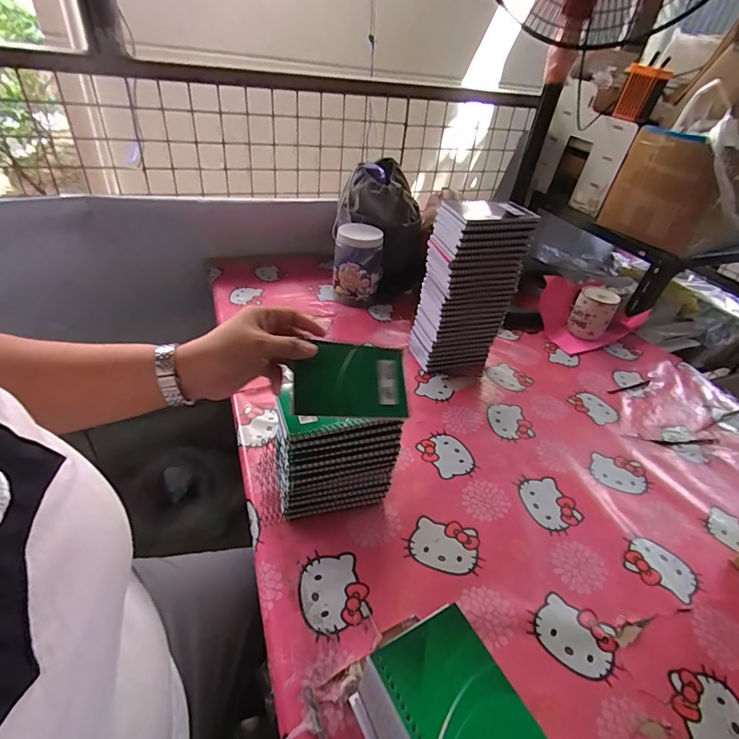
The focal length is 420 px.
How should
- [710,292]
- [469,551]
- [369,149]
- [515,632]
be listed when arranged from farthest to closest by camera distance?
[710,292] > [369,149] > [469,551] > [515,632]

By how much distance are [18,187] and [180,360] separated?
750mm

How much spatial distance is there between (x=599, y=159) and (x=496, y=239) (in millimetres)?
658

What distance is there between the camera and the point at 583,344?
35.93 inches

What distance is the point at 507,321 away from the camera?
36.78 inches

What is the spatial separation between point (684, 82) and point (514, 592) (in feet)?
4.246

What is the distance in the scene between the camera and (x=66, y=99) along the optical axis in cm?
77.4

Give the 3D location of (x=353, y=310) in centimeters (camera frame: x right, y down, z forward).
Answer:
(-3.4, -12.9, 91.6)

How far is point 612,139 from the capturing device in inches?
39.59

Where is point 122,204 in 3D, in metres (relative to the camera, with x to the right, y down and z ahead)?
(-0.528, -0.352, 0.895)

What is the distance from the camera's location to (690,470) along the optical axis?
0.649m

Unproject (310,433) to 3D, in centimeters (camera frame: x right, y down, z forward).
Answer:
(-6.2, 6.6, 43.6)

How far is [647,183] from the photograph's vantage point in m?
0.947

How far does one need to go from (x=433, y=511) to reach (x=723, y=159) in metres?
0.880

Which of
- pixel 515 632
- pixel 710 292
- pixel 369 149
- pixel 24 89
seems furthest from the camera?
pixel 710 292

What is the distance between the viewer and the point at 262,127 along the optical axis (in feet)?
2.950

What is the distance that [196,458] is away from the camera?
1.202m

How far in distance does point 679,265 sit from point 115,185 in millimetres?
1249

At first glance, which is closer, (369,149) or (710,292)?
(369,149)

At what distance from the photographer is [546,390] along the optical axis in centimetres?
77.0

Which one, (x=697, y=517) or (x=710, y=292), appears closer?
(x=697, y=517)

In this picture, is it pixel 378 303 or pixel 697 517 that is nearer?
pixel 697 517

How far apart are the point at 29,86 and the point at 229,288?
0.476 metres
